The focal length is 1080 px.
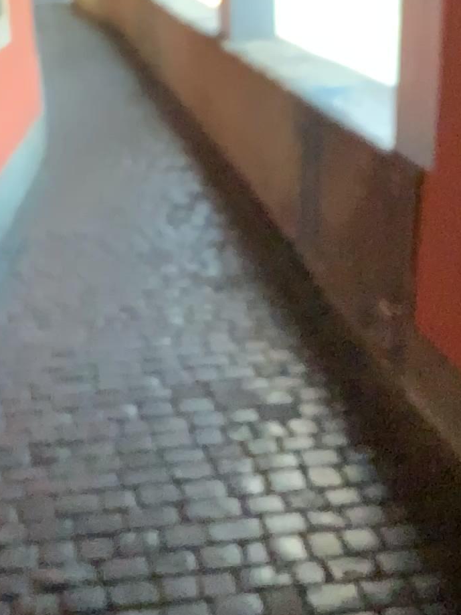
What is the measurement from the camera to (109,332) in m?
3.47

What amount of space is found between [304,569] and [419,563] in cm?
24

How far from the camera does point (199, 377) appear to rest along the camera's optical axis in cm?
317

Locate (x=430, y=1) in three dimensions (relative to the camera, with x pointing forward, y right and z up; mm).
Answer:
(2634, 488, 748)

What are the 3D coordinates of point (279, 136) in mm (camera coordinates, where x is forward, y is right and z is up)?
(4448, 203, 705)

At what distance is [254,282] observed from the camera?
387 centimetres

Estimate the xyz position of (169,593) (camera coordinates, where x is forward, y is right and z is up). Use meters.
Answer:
(2.22, -0.13, -0.58)

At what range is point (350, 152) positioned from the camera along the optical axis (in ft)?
11.5

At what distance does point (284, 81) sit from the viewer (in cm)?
451

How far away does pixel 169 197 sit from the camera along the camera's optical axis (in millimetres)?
4627

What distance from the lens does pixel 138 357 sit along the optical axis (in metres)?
3.30

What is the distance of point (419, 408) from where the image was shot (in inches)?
113

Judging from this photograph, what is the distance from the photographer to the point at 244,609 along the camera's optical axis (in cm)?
217
